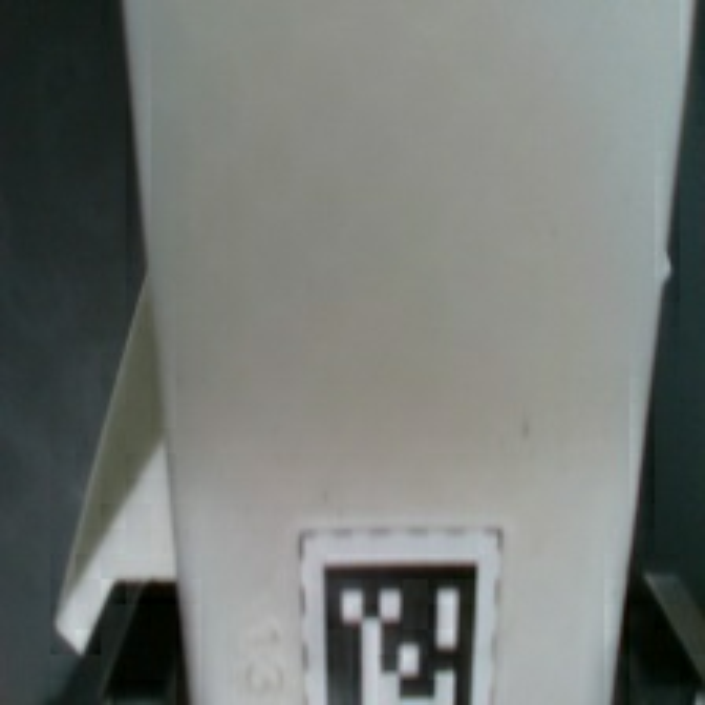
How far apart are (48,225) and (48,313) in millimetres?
23

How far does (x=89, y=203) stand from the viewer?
0.21 m

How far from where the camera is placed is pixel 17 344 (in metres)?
0.22

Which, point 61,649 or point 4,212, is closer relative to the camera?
point 4,212

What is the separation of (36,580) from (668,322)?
343mm

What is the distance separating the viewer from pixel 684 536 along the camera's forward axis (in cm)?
31.9

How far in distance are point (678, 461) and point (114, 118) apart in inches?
12.79

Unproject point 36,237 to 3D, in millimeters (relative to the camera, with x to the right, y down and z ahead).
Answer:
(-136, -26, 211)

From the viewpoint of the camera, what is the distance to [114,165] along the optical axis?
0.687 feet

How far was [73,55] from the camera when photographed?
0.20 m

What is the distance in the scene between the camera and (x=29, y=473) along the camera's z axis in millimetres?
235

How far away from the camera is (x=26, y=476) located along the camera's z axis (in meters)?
0.23

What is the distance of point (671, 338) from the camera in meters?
0.28

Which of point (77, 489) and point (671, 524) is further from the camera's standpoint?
point (671, 524)

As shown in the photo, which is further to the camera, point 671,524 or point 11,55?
point 671,524

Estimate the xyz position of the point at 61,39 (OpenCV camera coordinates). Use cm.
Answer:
(-11.6, -6.8, 19.5)

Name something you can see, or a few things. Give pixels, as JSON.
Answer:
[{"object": "white block", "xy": [410, 316]}]
